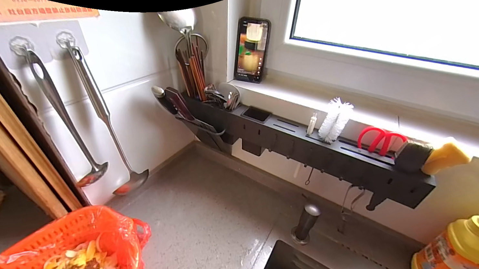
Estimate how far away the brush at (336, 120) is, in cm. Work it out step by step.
Edge pixels: (345, 102), (324, 141)
Real span across the line of sight: about 9.3 cm
Span in the image = sqrt((345 - 324)^2 + (141 - 102)^2) = 44 px
Focal length: about 210 px
Depth = focal length * real span / span in the image = 210 * 9.3 / 44 = 44.4 cm
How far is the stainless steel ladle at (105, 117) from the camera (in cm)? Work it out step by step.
Edge pixels: (77, 46), (125, 194)
Real span across the line of sight: about 32.6 cm
Span in the image = sqrt((125 - 77)^2 + (194 - 46)^2) = 156 px
Depth = focal length * real span / span in the image = 210 * 32.6 / 156 = 43.9 cm
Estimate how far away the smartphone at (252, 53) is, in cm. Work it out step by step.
Edge pixels: (255, 17), (248, 81)
Real span across the line of sight: about 16.9 cm
Span in the image = sqrt((255 - 248)^2 + (81 - 17)^2) = 64 px
Depth = focal length * real span / span in the image = 210 * 16.9 / 64 = 55.5 cm
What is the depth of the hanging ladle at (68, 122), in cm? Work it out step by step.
Edge pixels: (32, 50), (87, 185)
Real span across the line of sight: about 26.3 cm
Span in the image = sqrt((87 - 32)^2 + (185 - 50)^2) = 146 px
Depth = focal length * real span / span in the image = 210 * 26.3 / 146 = 37.8 cm
